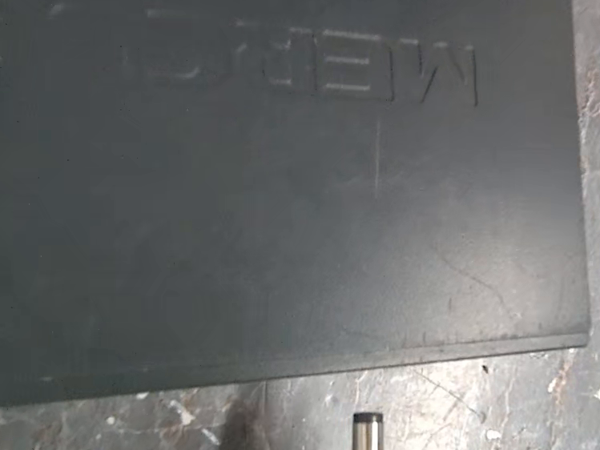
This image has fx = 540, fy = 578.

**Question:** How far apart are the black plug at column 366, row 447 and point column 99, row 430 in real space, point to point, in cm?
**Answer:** 5.4

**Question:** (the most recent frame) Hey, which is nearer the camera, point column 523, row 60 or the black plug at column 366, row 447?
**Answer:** black plug at column 366, row 447

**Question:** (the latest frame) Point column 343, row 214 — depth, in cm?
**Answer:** 10.4

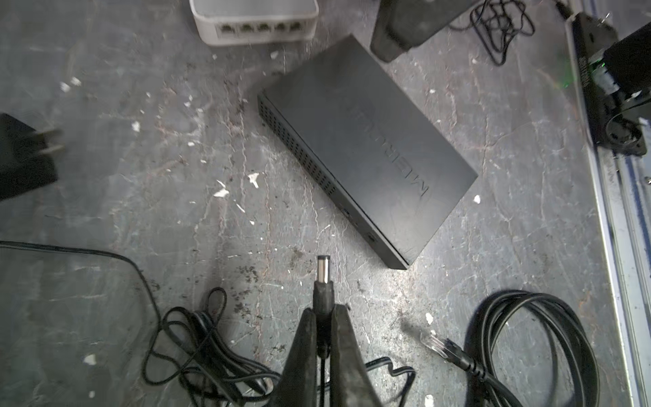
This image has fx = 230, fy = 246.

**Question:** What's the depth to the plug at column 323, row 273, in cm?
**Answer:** 9.1

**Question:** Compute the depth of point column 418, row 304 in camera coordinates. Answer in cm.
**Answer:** 17.8

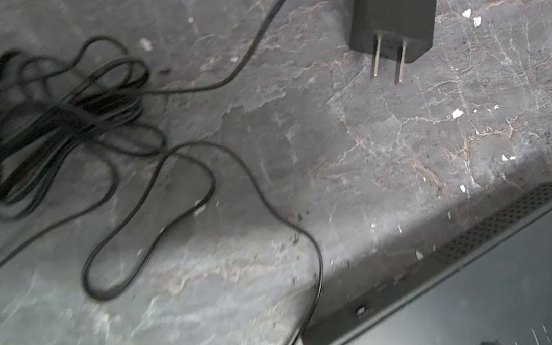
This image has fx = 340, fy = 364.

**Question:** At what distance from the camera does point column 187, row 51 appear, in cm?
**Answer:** 16.5

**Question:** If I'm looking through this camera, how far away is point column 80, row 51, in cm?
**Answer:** 16.3

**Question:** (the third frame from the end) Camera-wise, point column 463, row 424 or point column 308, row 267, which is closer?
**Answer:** point column 308, row 267

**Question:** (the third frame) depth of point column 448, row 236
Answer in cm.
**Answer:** 16.8

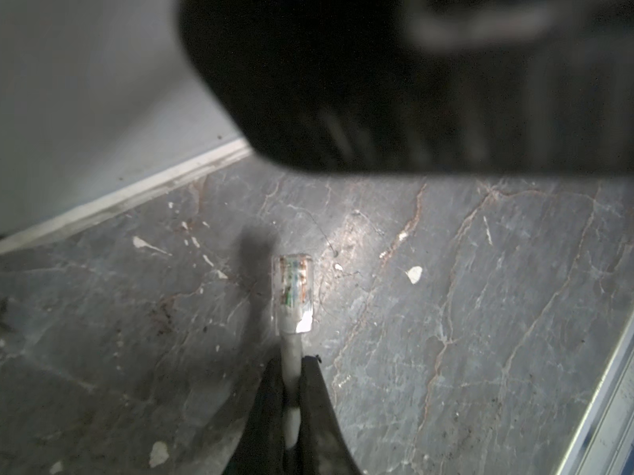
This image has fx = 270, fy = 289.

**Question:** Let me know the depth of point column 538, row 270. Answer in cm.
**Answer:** 15.3

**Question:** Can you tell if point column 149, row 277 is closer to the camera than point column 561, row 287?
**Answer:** Yes.

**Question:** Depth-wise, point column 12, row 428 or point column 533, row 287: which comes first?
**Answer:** point column 12, row 428

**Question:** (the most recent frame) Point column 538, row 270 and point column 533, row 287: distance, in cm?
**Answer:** 0.9

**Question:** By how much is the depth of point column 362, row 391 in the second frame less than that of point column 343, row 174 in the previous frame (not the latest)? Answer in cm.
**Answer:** 10.6

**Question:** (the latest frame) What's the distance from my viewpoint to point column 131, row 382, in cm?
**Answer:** 8.0

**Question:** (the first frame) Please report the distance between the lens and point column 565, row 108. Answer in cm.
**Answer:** 11.7

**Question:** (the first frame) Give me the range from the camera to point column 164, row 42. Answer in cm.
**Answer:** 10.0

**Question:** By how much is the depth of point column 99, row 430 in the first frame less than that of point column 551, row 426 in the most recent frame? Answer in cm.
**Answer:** 5.7

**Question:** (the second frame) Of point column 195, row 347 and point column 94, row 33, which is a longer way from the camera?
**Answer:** point column 94, row 33

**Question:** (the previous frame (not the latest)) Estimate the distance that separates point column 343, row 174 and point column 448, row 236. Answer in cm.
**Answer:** 6.6

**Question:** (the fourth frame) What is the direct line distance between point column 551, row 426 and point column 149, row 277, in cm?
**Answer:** 22.0

